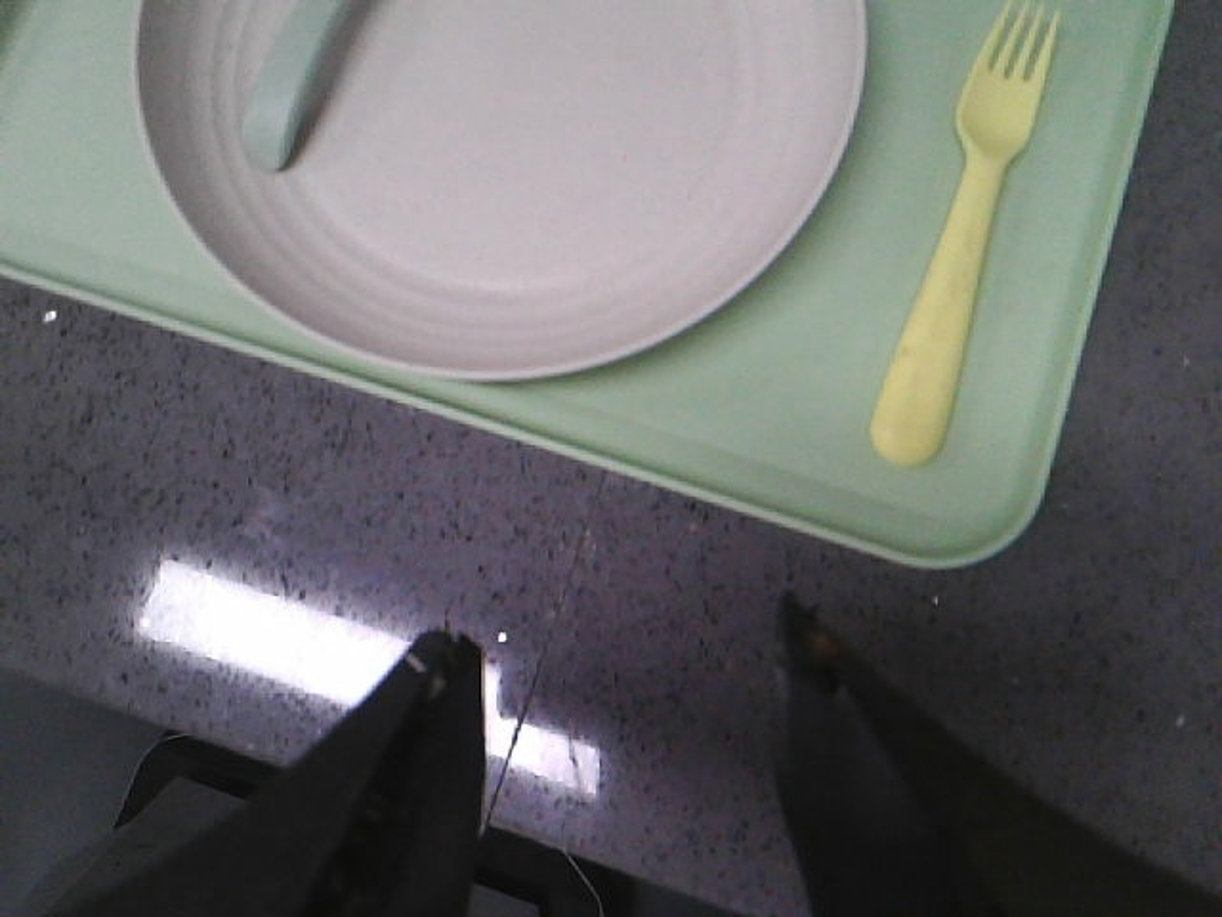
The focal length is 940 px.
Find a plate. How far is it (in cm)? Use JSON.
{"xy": [531, 186], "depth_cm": 31.2}
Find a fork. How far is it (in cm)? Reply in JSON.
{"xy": [1003, 90], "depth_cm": 30.9}
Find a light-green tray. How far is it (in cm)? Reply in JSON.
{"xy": [745, 415], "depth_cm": 29.8}
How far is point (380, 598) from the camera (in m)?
0.294
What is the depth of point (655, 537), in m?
0.294
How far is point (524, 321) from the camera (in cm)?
30.2
